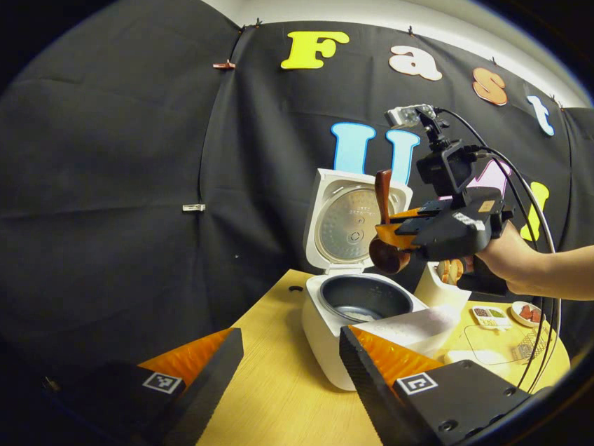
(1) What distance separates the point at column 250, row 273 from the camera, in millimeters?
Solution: 944 millimeters from the camera.
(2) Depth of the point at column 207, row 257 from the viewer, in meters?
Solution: The point at column 207, row 257 sits about 0.902 meters away.
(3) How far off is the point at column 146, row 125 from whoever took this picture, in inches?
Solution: Estimated at 20.7 inches.
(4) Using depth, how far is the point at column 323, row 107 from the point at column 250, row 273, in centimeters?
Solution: ~83.6 centimeters
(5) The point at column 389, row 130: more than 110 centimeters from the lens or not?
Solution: No.
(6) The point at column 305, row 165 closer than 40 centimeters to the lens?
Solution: No.
